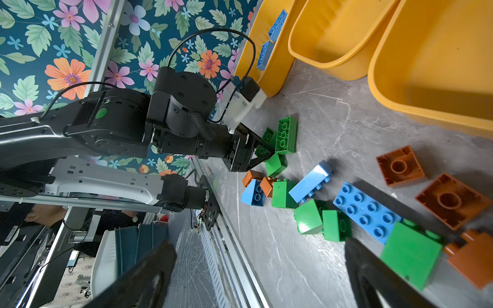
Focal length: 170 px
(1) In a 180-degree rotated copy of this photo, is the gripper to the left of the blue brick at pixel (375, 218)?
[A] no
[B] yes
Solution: [A]
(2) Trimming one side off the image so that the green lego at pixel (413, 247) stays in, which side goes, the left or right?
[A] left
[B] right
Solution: [A]
